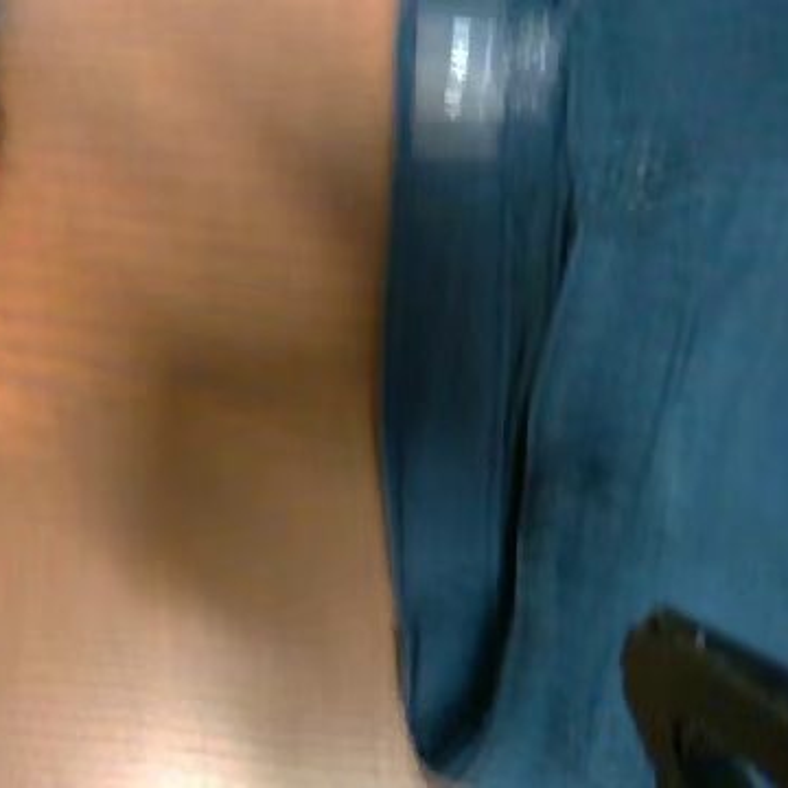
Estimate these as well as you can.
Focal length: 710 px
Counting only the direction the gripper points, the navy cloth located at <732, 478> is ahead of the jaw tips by 4.4 inches.
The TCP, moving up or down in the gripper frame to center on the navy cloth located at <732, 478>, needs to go 1.8 inches down.
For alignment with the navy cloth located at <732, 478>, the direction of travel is right.
